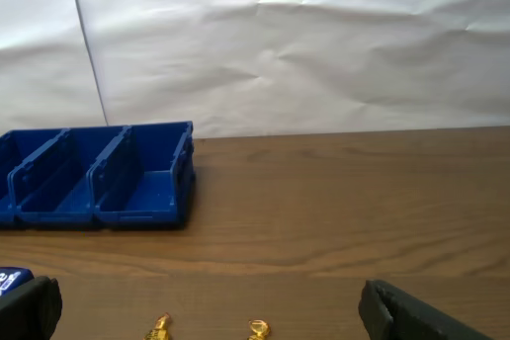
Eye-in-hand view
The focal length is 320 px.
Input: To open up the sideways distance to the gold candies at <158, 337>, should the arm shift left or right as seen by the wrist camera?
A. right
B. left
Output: A
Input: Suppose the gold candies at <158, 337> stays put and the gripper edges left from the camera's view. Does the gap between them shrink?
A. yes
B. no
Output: A
